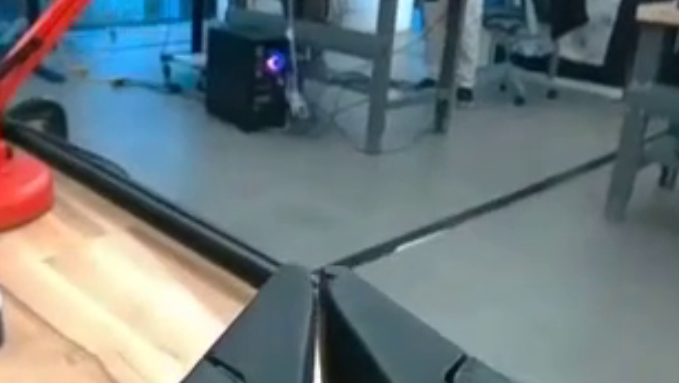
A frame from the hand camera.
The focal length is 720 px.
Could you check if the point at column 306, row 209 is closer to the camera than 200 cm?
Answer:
No.
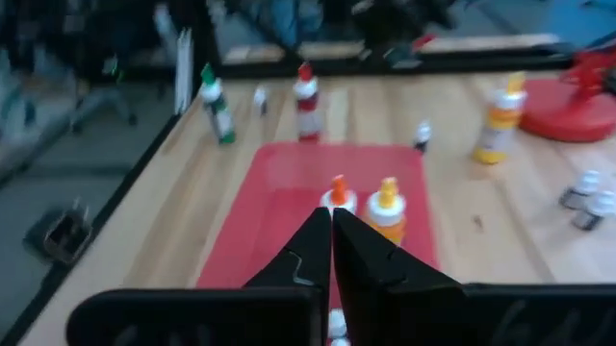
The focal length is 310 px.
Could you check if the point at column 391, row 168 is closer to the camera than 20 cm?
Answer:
No.
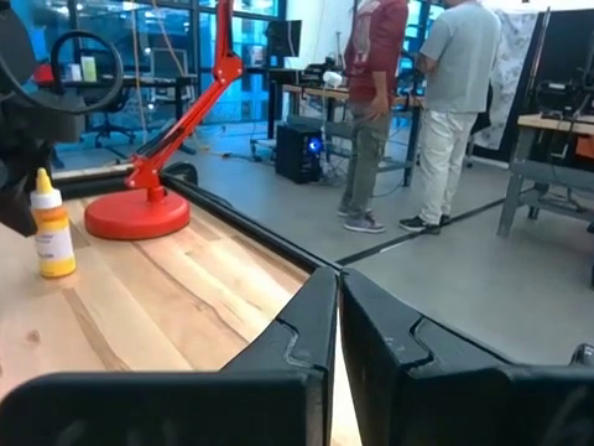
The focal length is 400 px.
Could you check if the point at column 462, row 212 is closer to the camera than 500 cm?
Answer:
Yes.
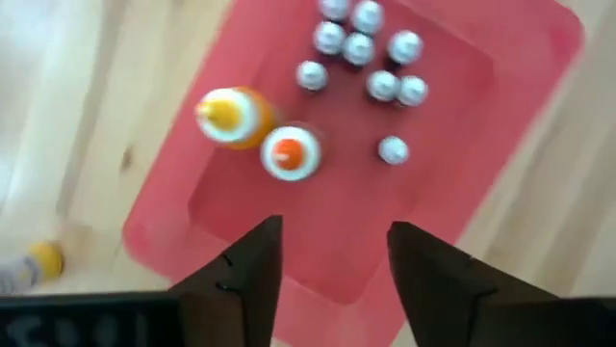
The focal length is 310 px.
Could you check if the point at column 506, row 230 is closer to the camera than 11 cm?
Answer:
No.
